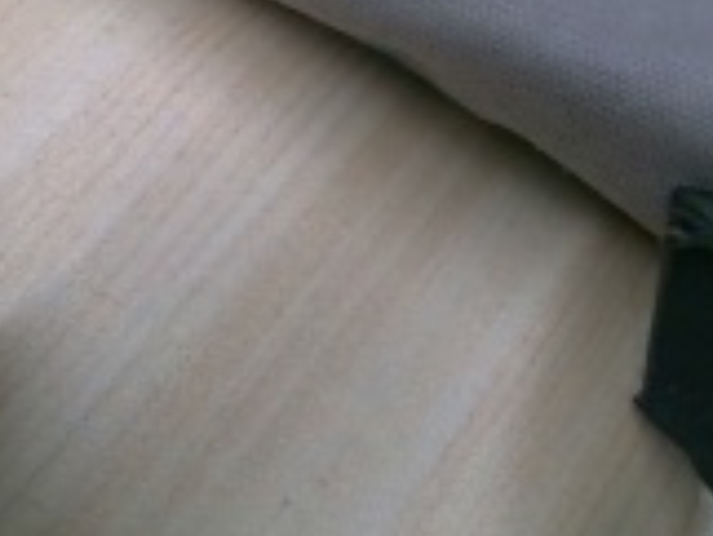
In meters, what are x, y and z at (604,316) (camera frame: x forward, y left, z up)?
(0.114, -0.027, -0.005)

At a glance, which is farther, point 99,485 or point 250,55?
point 250,55

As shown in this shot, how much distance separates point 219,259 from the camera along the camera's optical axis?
111 mm

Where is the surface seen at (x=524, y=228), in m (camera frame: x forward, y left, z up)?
(0.118, -0.019, 0.005)

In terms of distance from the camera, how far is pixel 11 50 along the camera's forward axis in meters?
0.119

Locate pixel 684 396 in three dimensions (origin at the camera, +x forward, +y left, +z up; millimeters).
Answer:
(91, -29, -11)

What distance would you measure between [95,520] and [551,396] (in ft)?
0.165

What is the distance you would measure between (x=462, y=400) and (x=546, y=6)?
0.043 meters

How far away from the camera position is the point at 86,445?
100mm

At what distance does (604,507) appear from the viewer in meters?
0.105

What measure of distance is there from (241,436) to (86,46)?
2.16 inches

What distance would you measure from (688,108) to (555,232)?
0.023m

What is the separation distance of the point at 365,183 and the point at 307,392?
0.089ft

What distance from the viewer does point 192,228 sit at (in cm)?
11.2

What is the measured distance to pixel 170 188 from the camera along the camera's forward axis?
4.48 inches

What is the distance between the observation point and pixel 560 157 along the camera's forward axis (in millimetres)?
112

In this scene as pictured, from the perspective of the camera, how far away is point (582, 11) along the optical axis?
0.105 m

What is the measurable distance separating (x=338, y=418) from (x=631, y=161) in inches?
1.63

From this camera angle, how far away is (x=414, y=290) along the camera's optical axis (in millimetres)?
112
